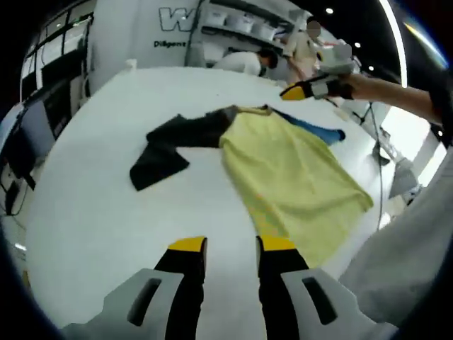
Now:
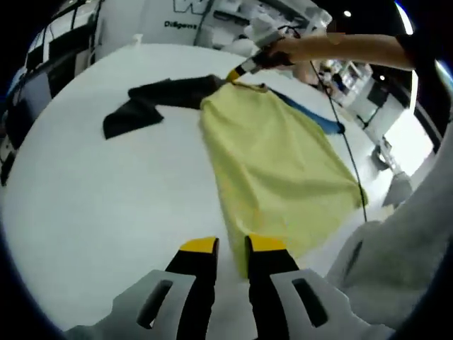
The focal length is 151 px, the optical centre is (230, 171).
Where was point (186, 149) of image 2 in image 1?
[219, 193]
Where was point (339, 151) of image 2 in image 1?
[342, 159]
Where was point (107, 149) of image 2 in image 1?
[142, 202]
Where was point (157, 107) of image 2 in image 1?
[178, 150]
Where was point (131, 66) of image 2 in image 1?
[133, 97]
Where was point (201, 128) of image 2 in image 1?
[226, 169]
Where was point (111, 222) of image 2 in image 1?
hidden
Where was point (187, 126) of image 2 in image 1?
[212, 169]
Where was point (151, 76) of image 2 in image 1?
[158, 109]
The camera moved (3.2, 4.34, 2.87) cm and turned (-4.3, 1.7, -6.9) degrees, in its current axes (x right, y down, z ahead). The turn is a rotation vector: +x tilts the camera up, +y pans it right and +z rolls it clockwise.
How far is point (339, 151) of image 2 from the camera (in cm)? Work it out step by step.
Match in image 1: (342, 159)
Lens distortion: too large to triangulate
Estimated depth ~ 38.1 cm
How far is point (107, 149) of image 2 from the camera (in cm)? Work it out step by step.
Match in image 1: (142, 202)
Lens distortion: too large to triangulate
Estimated depth ~ 15.0 cm
